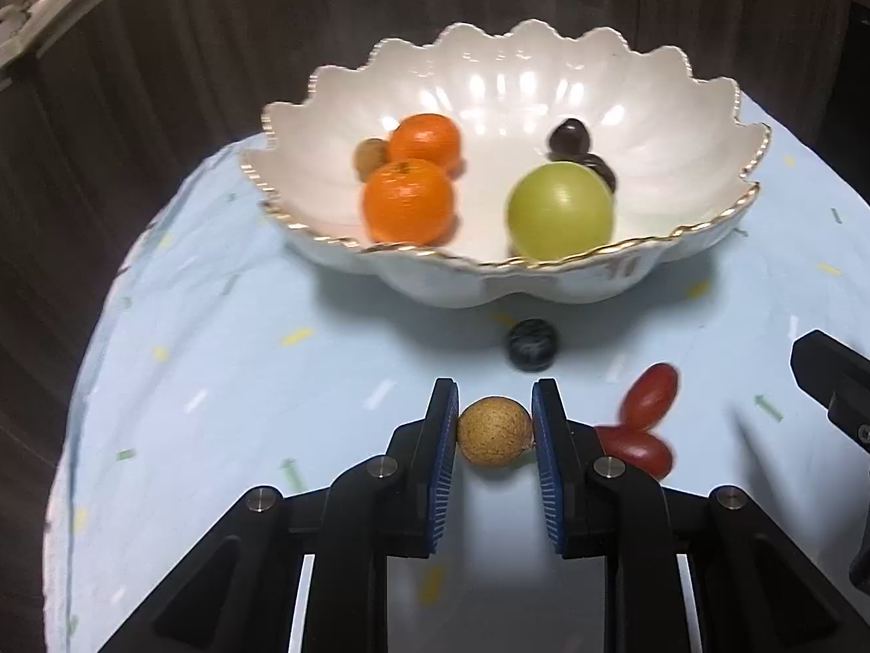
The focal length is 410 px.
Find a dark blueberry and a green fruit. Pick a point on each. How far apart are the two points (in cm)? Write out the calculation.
Dark blueberry: at (533, 345), depth ≈ 15.5 cm
Green fruit: at (559, 213), depth ≈ 15.6 cm
Offset across the image ≈ 5.2 cm
Depth offset = 15.6 - 15.5 = 0.1 cm
Straight-line distance = √(offset across the image² + depth offset²) = √(5.2² + 0.1²) = 5.2 cm
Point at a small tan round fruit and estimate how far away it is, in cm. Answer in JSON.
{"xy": [494, 429], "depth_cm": 10.9}
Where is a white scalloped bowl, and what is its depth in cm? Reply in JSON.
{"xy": [691, 236], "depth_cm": 13.0}
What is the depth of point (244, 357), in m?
0.17
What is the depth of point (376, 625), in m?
0.04
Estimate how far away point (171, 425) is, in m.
0.14
